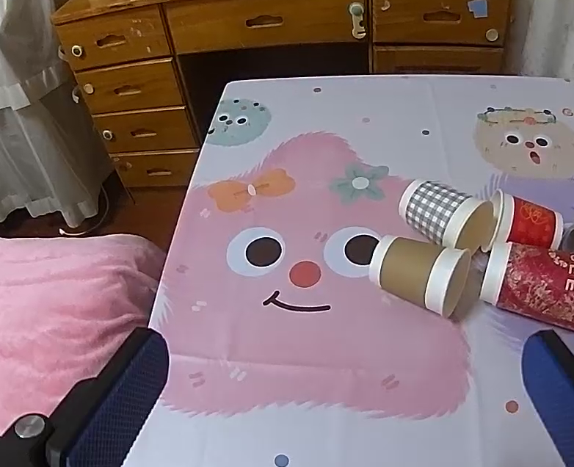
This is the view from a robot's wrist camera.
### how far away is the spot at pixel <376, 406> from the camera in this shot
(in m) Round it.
About 0.40m.

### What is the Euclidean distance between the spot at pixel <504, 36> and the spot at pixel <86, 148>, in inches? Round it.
Around 56in.

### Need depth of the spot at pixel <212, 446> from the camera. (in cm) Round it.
I'd say 40cm.

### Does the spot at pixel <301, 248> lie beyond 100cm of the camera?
No

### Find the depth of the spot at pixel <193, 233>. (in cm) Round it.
58cm.

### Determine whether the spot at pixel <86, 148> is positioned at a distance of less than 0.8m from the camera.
No

